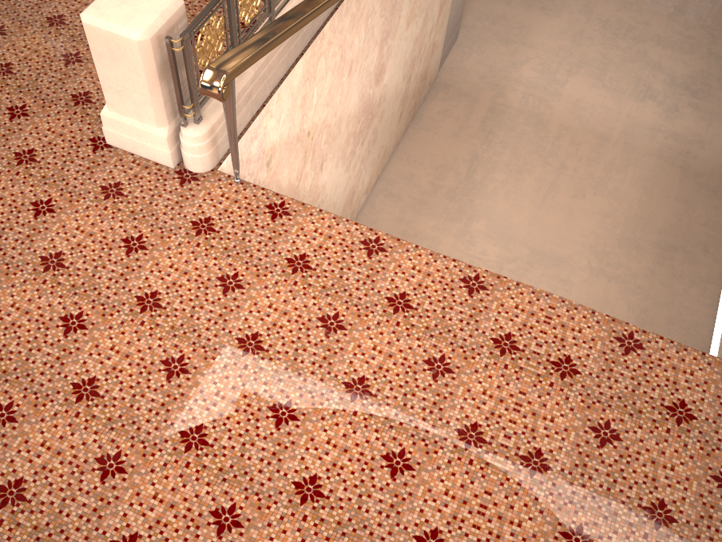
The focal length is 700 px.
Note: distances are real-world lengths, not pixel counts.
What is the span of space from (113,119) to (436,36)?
5326 millimetres

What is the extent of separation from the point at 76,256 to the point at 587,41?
8.37 meters

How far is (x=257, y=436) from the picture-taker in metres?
3.10

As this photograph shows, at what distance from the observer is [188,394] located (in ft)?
10.5

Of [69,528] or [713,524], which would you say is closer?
[69,528]

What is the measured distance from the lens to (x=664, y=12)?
1049 centimetres

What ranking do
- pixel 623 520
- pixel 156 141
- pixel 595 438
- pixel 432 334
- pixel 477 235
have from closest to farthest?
pixel 623 520
pixel 595 438
pixel 432 334
pixel 156 141
pixel 477 235

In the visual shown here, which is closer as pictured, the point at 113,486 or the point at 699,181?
the point at 113,486

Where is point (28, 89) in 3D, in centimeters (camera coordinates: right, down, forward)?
(-200, -109, 433)

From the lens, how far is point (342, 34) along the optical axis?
526 centimetres

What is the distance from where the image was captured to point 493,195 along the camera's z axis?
818 cm

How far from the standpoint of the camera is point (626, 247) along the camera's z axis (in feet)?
25.8

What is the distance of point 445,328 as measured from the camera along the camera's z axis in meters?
3.51

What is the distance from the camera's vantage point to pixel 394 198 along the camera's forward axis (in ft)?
26.4

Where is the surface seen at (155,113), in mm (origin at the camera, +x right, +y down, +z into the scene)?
(-1080, -819, 3772)

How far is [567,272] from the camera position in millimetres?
7585

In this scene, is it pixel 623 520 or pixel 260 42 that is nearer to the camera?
pixel 623 520

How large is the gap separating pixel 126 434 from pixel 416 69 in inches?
237

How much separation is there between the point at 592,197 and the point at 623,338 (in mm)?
5042

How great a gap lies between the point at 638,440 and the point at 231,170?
266 centimetres

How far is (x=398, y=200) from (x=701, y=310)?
3.42 metres

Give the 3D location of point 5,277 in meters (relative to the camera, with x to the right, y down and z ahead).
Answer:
(-1.79, 0.03, 3.51)

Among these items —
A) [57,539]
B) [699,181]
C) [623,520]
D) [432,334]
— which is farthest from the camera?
[699,181]
